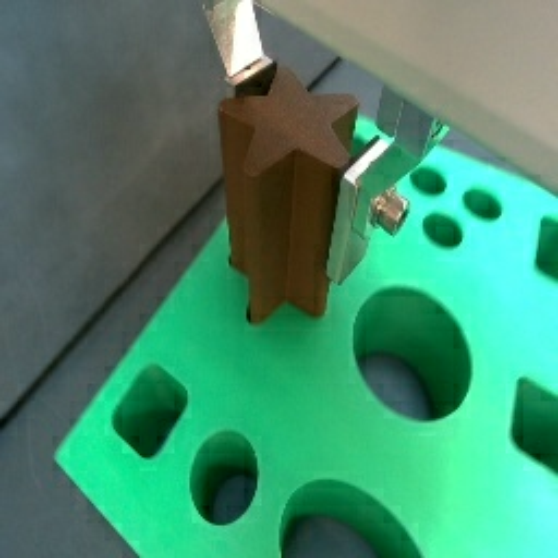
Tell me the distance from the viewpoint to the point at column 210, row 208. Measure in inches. 10.8 inches, roughly.
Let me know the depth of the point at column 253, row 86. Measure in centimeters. The point at column 253, row 86 sits about 13.2 centimeters away.
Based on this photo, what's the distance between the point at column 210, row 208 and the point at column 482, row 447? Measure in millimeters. It comes to 215 millimeters.
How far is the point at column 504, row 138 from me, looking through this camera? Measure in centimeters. 6.1 centimeters or so.
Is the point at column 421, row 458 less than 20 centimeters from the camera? yes
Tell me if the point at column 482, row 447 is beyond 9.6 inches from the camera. no
